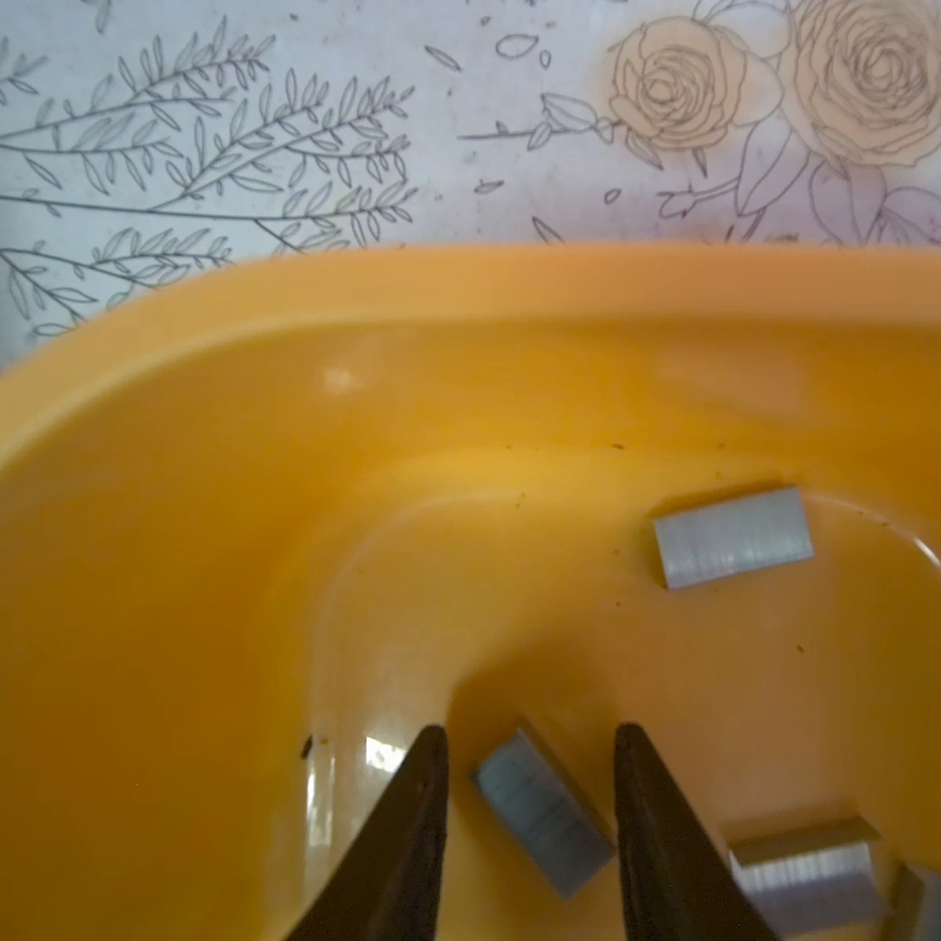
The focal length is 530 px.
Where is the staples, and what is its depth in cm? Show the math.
Location: (733, 538)
Opposite edges: (661, 554), (807, 520)
Span in the image = √((807 − 661)² + (554 − 520)²) = 150 px
True span ≈ 2.7 cm
Depth = focal length × true span / span in the image = 530 × 2.7 / 150 = 9.5 cm
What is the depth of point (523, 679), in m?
0.102
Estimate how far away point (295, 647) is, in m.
0.098
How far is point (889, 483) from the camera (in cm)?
9.5
